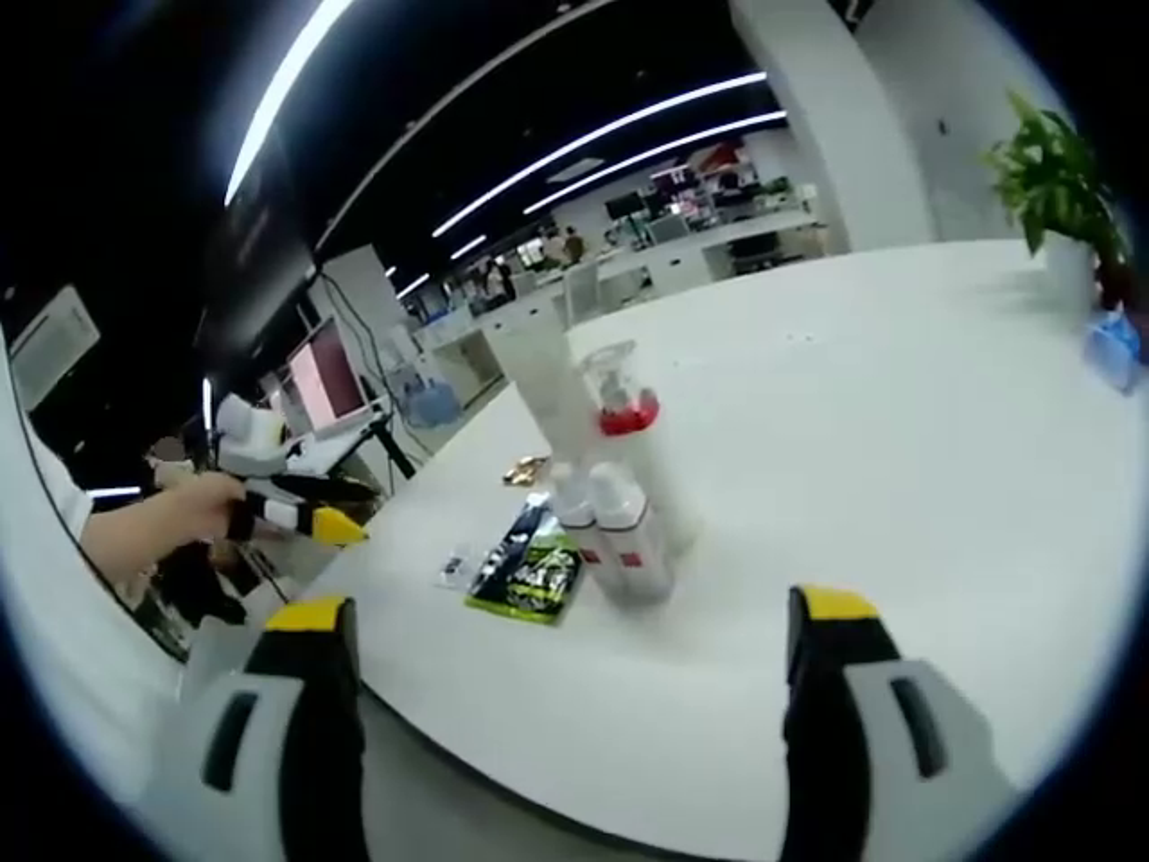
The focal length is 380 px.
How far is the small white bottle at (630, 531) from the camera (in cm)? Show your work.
Real size ≈ 3.2 cm
Opposite edges: (607, 542), (655, 521)
Size in the image = √((655 - 607)² + (542 - 521)²) = 52 px
Distance = focal length · real size / size in the image = 380 · 3.2 / 52 = 23.4 cm
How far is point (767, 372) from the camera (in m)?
0.454
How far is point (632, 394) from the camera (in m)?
0.240
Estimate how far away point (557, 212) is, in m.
4.774
